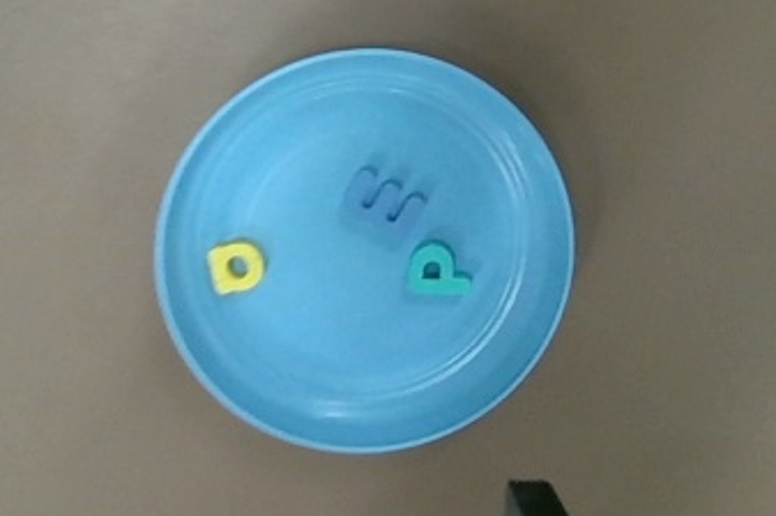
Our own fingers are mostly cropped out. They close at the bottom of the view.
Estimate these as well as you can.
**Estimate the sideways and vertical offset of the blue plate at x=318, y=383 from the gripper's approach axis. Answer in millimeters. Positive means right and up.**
18, -73

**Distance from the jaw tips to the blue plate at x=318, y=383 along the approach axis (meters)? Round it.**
0.28

